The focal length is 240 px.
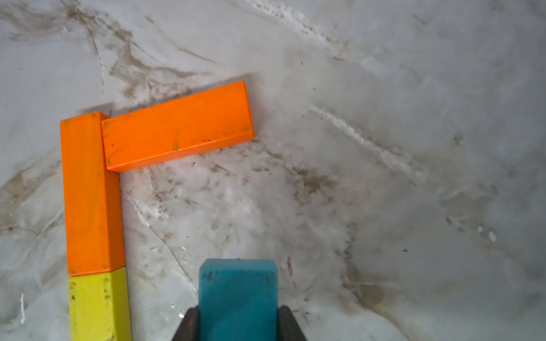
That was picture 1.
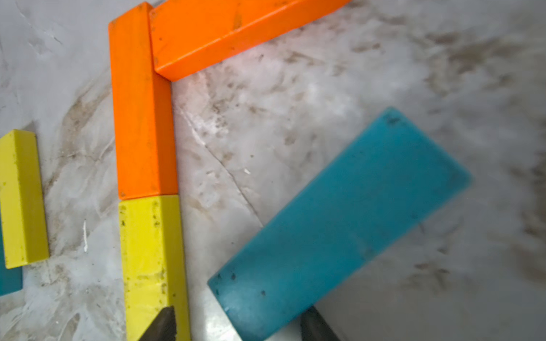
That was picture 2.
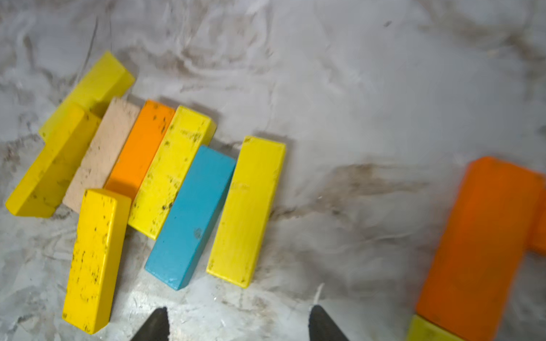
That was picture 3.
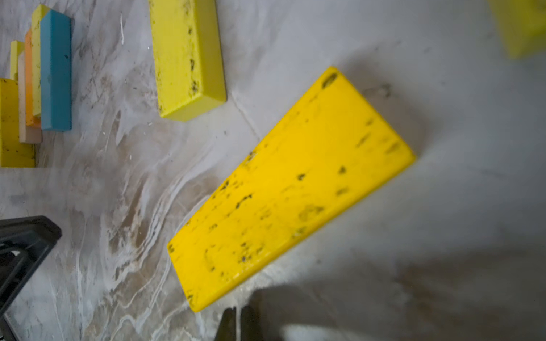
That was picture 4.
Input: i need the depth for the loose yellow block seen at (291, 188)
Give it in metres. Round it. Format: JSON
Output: {"value_m": 0.07}
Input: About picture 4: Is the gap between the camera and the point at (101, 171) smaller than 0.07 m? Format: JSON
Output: {"value": false}
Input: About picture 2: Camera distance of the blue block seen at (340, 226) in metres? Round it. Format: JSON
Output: {"value_m": 0.08}
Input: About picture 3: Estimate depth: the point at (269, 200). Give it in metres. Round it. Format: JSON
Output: {"value_m": 0.16}
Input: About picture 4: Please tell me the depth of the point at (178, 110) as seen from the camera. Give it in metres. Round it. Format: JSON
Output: {"value_m": 0.10}
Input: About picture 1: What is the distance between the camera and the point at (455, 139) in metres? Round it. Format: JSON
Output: {"value_m": 0.14}
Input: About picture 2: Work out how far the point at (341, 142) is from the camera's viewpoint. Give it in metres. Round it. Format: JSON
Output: {"value_m": 0.10}
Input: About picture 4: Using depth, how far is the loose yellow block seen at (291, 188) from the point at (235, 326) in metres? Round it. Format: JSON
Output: {"value_m": 0.05}
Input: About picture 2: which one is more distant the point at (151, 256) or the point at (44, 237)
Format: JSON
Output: {"value": "point at (44, 237)"}
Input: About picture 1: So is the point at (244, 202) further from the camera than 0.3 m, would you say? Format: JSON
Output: {"value": false}
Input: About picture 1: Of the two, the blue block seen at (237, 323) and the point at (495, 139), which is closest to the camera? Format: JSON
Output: {"value": "blue block seen at (237, 323)"}
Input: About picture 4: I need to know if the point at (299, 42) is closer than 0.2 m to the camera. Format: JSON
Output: {"value": true}
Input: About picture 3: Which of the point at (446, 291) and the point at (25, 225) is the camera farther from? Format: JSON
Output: {"value": "point at (25, 225)"}
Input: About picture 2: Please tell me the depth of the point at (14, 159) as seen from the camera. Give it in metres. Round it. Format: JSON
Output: {"value_m": 0.15}
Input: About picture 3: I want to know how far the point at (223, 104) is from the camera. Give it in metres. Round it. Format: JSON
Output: {"value_m": 0.19}
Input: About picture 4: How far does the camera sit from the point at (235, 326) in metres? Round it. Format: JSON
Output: {"value_m": 0.08}
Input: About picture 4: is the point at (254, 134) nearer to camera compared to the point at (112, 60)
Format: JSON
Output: {"value": true}
